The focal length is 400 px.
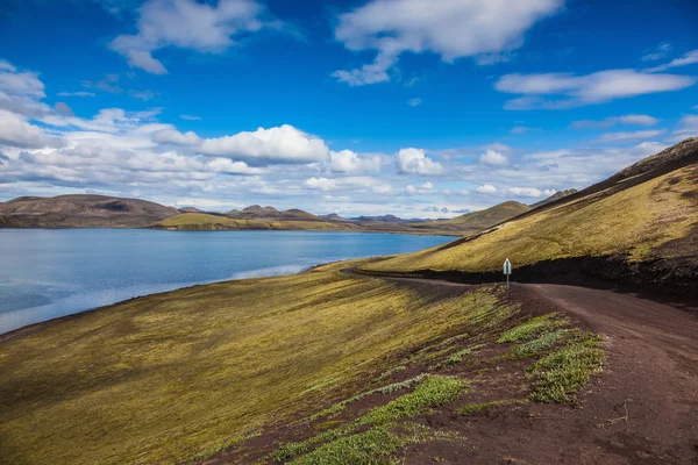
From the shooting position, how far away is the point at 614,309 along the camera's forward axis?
98.3ft

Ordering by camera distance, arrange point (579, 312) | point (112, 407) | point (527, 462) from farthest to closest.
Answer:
point (112, 407), point (579, 312), point (527, 462)

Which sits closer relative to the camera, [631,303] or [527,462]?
[527,462]

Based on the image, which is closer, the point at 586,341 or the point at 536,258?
the point at 586,341

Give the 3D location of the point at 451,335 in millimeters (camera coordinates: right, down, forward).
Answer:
(8192, 8192, 31859)

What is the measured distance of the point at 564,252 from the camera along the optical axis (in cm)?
5694

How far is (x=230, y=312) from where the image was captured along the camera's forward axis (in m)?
75.1

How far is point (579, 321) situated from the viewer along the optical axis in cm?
2419

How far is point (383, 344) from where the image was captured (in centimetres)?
3853

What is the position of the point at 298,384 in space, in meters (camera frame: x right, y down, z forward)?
(-4.23, 12.69, 33.47)

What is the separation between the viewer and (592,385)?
52.4ft

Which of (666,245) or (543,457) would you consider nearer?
(543,457)

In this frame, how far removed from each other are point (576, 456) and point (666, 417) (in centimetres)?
435

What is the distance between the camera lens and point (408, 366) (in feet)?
85.5

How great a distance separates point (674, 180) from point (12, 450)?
94.2m

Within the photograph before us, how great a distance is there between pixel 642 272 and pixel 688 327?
15.8 m

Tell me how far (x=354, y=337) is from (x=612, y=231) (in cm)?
3922

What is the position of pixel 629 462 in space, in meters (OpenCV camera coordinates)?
(8.29, 6.78, 11.81)

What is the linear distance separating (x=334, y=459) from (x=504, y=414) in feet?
21.9

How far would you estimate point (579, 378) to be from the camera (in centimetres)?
1647

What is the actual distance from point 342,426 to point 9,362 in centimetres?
5999

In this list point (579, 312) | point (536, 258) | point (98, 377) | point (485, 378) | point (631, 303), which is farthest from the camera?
point (536, 258)

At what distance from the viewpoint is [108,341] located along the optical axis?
62.1m
